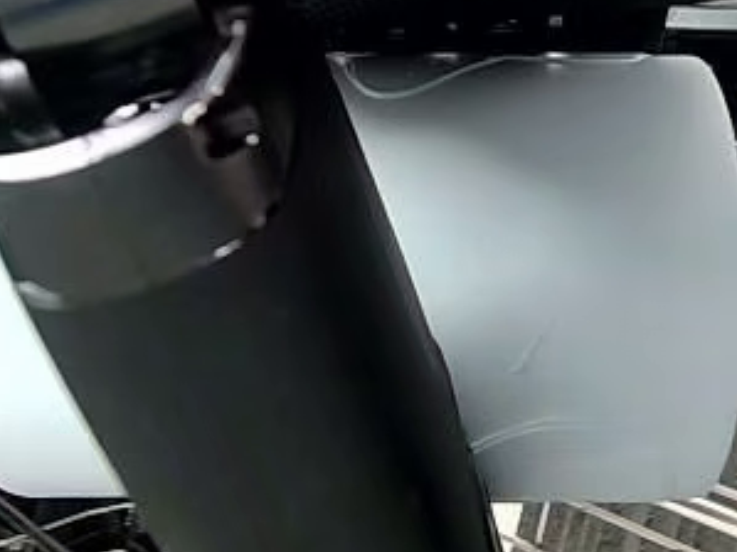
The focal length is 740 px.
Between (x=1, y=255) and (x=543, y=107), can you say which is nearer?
(x=1, y=255)

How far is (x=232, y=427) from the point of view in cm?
6.5

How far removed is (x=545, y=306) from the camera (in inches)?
3.86

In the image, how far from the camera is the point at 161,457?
0.218ft

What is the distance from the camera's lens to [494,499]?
0.336 ft

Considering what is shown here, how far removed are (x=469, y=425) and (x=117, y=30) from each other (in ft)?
0.215

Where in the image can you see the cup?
[575,272]

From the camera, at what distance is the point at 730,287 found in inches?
3.87

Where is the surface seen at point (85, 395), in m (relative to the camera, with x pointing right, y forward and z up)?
(-0.024, 0.064, -0.010)

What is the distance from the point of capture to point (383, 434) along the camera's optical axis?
0.237 ft

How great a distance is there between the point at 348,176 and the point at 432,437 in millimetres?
29

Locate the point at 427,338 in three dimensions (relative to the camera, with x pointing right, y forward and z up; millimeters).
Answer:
(6, 79, -6)

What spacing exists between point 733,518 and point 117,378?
154 millimetres

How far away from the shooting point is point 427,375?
0.077 m

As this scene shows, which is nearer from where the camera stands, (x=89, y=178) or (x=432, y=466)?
(x=89, y=178)

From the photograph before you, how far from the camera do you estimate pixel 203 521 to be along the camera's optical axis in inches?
2.77

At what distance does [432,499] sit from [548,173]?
0.152 feet
